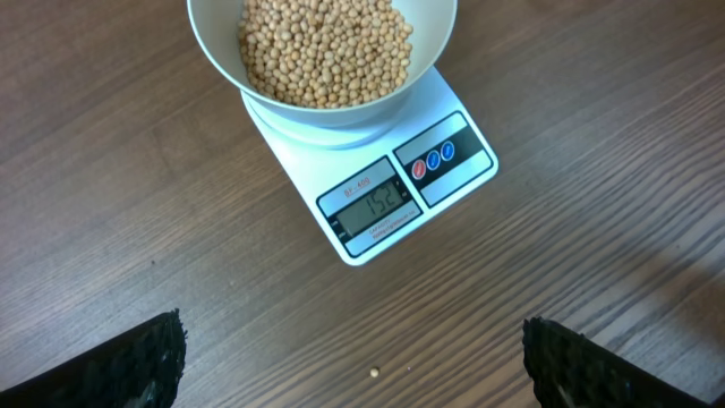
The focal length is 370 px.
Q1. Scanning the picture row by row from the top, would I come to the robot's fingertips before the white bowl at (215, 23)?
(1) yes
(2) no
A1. (2) no

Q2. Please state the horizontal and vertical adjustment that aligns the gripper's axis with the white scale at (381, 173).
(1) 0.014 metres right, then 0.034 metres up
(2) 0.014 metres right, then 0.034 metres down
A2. (2) 0.014 metres right, then 0.034 metres down

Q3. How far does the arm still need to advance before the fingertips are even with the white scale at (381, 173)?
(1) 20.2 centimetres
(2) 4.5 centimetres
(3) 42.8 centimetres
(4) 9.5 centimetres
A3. (1) 20.2 centimetres

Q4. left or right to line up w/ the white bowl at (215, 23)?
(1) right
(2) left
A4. (2) left

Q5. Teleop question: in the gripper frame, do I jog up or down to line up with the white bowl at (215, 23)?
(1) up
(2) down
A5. (1) up

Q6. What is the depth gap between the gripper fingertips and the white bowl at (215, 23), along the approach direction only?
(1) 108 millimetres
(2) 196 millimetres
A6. (2) 196 millimetres

